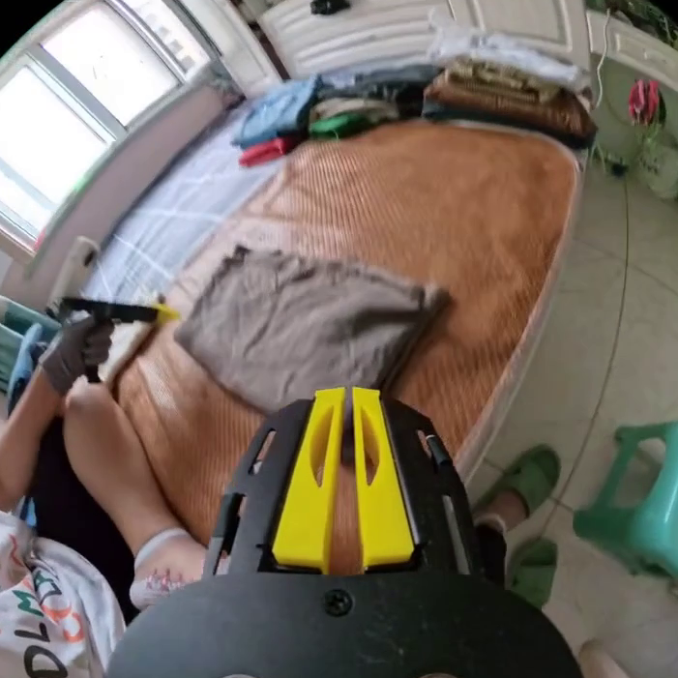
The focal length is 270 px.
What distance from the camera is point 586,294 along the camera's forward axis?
0.706 meters

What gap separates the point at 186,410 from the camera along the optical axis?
1.200ft

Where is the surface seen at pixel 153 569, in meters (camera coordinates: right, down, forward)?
(-0.232, 0.254, 0.200)

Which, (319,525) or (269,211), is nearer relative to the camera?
(319,525)

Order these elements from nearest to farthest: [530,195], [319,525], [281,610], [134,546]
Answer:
[281,610] → [319,525] → [134,546] → [530,195]

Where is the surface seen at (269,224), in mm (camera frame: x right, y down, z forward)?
(-141, -234, 530)

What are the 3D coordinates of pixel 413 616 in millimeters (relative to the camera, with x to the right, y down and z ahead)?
(13, 50, 31)

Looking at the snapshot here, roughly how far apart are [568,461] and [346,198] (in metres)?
0.842

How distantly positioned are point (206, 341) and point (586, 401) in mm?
959

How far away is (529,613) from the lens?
0.027m

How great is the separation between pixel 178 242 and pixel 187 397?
567 millimetres

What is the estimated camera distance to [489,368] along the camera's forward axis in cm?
24.4

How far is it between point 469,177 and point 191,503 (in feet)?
2.112

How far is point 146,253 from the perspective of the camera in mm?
826

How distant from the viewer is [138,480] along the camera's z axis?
12.12 inches

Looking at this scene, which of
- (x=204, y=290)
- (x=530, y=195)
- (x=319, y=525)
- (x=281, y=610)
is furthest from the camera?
(x=204, y=290)

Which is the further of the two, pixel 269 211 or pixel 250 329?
pixel 269 211

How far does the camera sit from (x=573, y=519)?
0.445 meters

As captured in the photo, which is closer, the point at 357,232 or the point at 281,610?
the point at 281,610

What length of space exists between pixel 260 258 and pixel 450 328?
0.347 meters

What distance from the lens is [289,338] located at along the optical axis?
34.0 centimetres

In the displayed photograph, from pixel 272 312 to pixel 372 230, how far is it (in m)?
0.188

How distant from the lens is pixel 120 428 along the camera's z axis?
0.367 m
